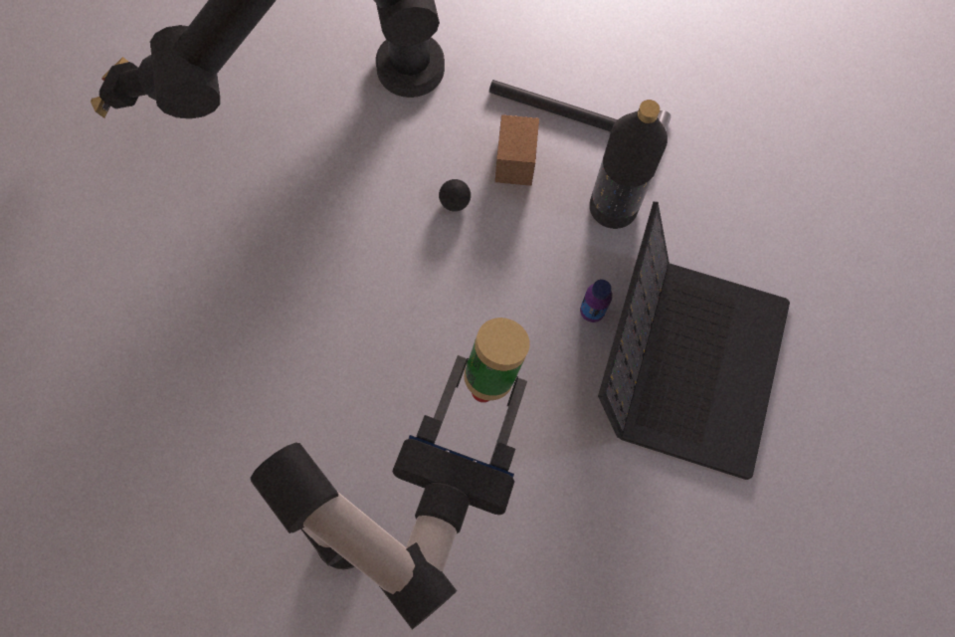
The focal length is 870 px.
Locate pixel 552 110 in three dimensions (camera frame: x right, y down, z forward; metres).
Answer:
(0.138, -0.382, 1.605)

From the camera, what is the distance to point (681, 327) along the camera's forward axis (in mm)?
1470

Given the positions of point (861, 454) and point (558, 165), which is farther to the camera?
point (558, 165)

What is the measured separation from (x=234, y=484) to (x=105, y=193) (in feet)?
1.91

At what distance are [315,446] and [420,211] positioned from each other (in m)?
0.45

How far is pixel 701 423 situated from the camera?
141.5 centimetres

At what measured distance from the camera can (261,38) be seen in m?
1.66

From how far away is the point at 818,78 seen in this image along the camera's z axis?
166.1 cm

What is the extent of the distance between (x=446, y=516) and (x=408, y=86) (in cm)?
91.0

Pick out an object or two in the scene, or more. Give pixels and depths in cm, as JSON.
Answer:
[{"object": "bottle", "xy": [495, 358], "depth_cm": 101.8}, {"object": "box", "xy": [516, 150], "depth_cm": 150.0}]

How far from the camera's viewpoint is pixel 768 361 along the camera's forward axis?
1.45 meters

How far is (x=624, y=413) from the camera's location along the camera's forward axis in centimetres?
138.4

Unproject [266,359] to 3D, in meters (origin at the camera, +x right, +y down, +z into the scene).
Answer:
(-0.352, 0.069, 1.448)

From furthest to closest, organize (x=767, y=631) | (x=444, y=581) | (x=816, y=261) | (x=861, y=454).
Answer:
(x=816, y=261), (x=861, y=454), (x=767, y=631), (x=444, y=581)

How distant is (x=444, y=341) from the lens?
146.6 centimetres

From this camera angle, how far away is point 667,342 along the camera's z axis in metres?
1.46

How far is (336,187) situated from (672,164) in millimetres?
612

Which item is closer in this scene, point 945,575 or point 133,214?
point 945,575
